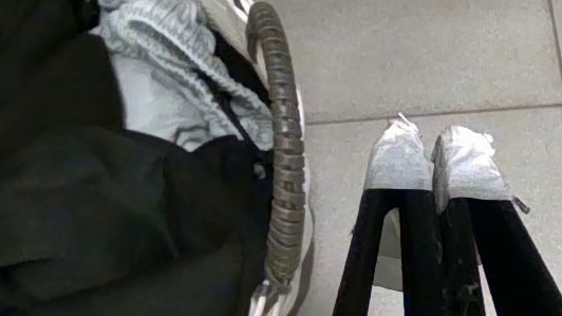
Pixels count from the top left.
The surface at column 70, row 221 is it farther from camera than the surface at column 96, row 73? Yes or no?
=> no
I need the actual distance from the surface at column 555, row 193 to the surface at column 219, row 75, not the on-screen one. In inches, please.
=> roughly 14.6 in
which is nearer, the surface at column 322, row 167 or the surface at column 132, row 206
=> the surface at column 132, row 206
